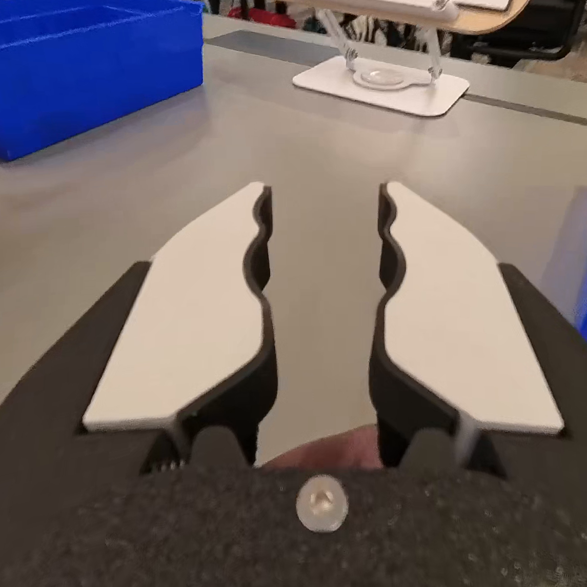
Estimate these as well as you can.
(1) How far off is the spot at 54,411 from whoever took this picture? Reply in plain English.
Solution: 7.0 cm, roughly.
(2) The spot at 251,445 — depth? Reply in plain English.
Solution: It's 21.1 cm away.
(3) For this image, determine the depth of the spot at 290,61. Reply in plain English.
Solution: About 62.1 cm from the camera.
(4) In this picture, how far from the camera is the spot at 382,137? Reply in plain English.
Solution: Maybe 43.1 cm.
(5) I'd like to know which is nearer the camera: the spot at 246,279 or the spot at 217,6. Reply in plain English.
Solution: It's the spot at 246,279.
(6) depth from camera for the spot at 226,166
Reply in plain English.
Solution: About 39.3 cm from the camera.
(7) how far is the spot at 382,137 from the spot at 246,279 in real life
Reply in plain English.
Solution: Around 39.8 cm.
